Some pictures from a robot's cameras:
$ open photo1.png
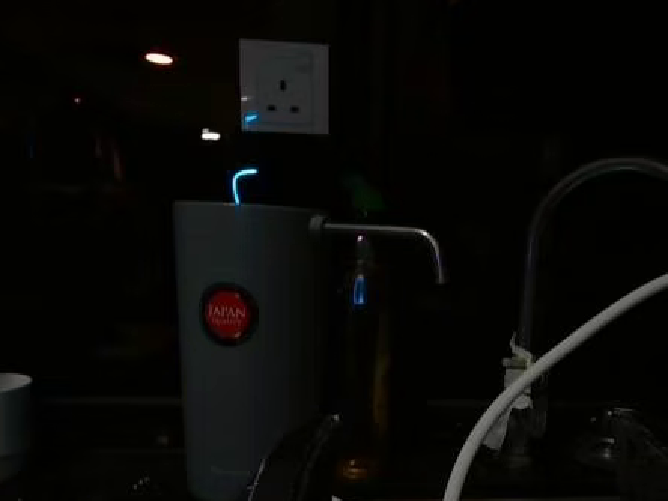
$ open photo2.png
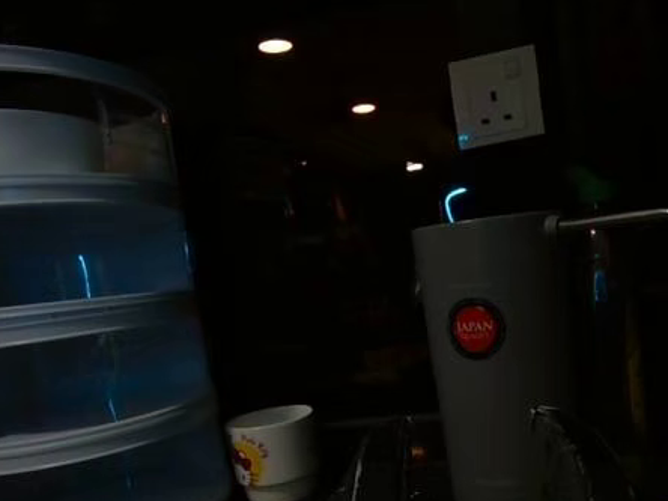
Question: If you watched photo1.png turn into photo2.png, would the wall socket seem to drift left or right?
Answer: right

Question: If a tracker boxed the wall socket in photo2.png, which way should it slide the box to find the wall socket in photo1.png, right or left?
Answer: left

